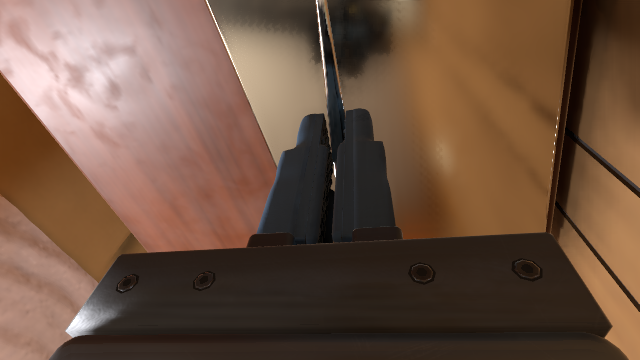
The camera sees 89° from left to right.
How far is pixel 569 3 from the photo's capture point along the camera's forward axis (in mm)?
175

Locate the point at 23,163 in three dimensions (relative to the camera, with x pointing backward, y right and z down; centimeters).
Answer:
(-78.0, -71.3, -4.0)

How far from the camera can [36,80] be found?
244 millimetres

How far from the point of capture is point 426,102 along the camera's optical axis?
0.214 metres

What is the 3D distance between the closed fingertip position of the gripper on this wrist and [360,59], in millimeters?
76

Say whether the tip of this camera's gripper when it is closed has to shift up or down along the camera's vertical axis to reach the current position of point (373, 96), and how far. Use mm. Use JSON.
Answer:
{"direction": "up", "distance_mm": 36}

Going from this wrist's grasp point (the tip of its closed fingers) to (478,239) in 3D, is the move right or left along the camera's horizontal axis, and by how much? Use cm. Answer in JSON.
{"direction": "right", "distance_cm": 2.2}

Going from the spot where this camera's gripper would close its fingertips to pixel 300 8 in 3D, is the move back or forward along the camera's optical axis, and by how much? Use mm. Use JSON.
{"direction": "forward", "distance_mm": 37}

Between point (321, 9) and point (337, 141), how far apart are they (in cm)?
5.6

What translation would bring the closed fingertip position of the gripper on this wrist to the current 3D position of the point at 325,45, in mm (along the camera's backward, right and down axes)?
(23, -7, -34)

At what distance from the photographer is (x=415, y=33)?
0.191 meters

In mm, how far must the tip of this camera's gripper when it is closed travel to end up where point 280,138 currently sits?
96

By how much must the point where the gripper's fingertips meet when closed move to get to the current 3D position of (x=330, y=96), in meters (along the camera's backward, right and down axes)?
(0.011, -0.004, -0.017)

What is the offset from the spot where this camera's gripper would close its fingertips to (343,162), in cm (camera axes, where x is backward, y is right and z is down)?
(4.1, -0.1, 1.4)

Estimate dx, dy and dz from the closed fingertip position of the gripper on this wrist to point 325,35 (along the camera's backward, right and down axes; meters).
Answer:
(0.026, -0.007, -0.037)

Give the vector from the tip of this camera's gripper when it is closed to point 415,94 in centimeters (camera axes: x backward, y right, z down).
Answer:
(-5.9, 5.3, -3.6)

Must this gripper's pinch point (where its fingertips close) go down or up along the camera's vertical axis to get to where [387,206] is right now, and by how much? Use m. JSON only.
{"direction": "down", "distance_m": 0.027}

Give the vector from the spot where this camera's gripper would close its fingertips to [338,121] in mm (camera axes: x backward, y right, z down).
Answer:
(5, -1, -7)
